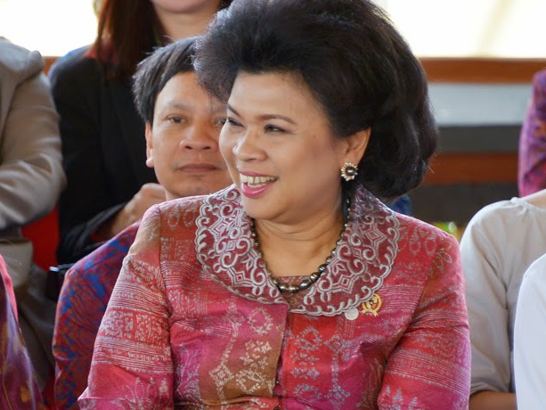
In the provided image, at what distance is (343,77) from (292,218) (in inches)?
10.5

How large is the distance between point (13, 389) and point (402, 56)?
90cm

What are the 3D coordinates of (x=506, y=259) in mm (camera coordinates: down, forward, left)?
(108, 6156, -461)

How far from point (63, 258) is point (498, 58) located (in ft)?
16.4

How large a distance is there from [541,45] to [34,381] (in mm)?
10111

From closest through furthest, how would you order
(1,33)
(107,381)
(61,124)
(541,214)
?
(107,381), (541,214), (61,124), (1,33)

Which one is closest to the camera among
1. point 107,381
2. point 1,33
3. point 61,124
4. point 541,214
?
point 107,381

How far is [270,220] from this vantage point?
17.7 feet

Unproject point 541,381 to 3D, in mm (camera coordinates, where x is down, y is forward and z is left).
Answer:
(293, 5162, -446)

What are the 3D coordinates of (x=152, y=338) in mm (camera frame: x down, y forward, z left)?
(225, 5259, 203)

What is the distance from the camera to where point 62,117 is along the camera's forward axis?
7.63m

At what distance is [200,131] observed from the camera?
20.8ft

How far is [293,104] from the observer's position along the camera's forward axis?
17.4 ft

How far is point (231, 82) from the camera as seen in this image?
18.0 ft

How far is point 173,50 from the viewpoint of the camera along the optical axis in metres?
6.45

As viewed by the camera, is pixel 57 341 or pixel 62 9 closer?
pixel 57 341

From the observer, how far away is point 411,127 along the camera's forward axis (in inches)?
217

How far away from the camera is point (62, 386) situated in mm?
5784

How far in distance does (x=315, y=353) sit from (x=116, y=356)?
335 millimetres

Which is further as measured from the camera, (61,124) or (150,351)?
(61,124)

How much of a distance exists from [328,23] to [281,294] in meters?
0.47

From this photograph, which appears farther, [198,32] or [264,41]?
[198,32]

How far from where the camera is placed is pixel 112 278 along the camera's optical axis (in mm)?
5787
